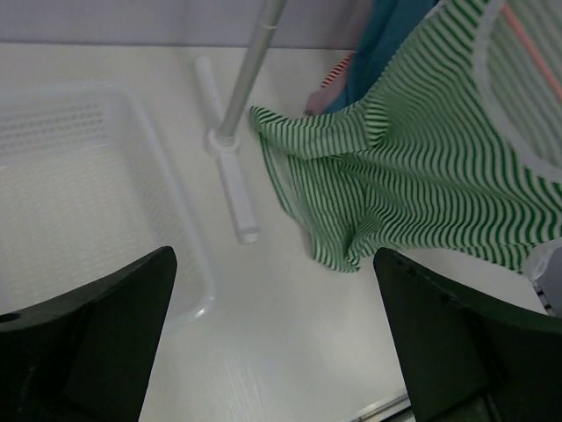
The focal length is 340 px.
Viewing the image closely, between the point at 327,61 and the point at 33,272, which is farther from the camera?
the point at 327,61

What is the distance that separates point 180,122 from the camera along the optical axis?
59.5cm

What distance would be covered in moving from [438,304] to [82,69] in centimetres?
67.6

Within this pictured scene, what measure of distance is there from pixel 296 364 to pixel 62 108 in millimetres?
480

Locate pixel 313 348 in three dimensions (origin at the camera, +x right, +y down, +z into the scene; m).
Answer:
(0.047, 0.201, 0.511)

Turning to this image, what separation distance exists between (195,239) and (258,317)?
16.6cm

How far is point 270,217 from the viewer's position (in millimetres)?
575

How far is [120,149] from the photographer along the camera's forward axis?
532 millimetres

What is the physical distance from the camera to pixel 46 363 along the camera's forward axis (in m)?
0.068

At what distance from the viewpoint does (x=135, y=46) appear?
0.631 m

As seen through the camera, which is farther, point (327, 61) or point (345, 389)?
point (327, 61)

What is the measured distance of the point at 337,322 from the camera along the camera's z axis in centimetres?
53.9

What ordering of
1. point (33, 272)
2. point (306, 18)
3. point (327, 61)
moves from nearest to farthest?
point (33, 272) < point (306, 18) < point (327, 61)

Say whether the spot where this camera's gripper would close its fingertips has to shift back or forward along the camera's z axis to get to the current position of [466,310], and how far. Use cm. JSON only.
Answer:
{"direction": "back", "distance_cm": 6.7}

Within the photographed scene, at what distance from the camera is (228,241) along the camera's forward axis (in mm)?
537

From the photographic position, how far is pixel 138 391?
11.3 centimetres

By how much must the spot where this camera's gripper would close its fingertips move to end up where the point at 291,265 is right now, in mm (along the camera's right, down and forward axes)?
(17, 63, 405)

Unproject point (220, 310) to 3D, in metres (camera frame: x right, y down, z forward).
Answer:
(-0.088, 0.139, 0.492)

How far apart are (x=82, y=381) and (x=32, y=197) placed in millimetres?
493

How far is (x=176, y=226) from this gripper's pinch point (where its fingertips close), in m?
0.314

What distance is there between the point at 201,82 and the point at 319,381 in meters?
0.541

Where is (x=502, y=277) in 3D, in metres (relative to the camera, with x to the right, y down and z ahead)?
(0.446, 0.127, 0.685)

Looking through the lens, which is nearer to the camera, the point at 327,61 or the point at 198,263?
the point at 198,263

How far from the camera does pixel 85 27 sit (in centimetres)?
57.2

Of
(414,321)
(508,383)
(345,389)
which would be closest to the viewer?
(508,383)

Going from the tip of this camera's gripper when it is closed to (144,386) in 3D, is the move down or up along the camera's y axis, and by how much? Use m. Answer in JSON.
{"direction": "down", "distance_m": 0.041}

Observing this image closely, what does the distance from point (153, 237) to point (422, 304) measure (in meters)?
0.458
